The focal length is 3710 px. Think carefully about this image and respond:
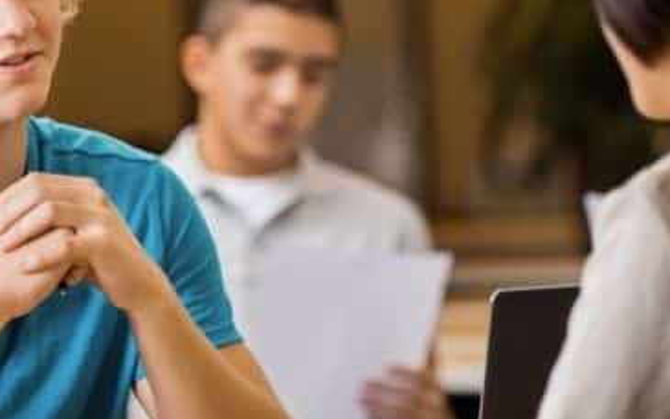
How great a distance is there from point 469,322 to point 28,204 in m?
6.15

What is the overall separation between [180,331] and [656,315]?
1359 millimetres

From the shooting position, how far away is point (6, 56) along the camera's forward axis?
3.86 metres

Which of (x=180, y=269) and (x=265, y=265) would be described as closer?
(x=180, y=269)

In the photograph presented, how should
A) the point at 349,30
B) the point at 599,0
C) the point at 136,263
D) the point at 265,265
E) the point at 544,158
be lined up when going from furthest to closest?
the point at 349,30 > the point at 544,158 > the point at 265,265 > the point at 136,263 > the point at 599,0

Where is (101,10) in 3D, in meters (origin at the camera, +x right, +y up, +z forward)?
(-1.45, 1.24, 23.03)

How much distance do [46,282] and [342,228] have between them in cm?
319

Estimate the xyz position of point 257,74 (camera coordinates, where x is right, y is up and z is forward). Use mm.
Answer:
(-138, 242, 6658)

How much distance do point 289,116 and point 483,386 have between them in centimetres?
316

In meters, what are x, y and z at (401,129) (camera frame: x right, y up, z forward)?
(0.40, 0.48, 22.48)

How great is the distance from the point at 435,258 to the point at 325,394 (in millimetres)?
351

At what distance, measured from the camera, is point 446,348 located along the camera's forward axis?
8495 millimetres

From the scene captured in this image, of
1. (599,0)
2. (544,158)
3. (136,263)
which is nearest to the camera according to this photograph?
(599,0)

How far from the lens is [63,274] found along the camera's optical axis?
3653 mm

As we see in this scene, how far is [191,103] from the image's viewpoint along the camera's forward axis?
22.3m

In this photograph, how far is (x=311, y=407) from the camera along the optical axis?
6058 mm

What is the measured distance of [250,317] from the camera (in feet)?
19.9

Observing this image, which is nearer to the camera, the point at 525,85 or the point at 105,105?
the point at 525,85

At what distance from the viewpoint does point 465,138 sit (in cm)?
2284

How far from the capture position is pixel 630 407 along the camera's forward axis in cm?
247

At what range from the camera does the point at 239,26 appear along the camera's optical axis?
6.75 meters

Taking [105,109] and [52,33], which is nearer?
[52,33]

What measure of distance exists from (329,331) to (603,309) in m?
3.49
